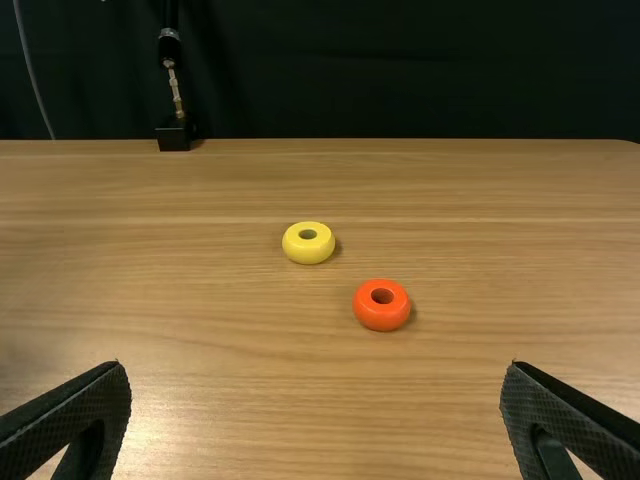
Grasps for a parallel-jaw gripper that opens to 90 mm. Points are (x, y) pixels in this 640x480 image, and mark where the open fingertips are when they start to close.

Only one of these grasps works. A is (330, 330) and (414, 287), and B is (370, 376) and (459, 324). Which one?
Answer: A

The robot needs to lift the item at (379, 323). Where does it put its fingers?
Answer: [[339, 306], [422, 318]]

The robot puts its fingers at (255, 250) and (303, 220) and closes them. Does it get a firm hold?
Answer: No

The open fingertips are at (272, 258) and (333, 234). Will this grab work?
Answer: Yes

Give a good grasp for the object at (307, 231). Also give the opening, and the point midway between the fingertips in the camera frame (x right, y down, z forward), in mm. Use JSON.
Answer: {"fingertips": [[271, 250], [344, 248]], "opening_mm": 69, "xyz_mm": [-5, 7, 367]}

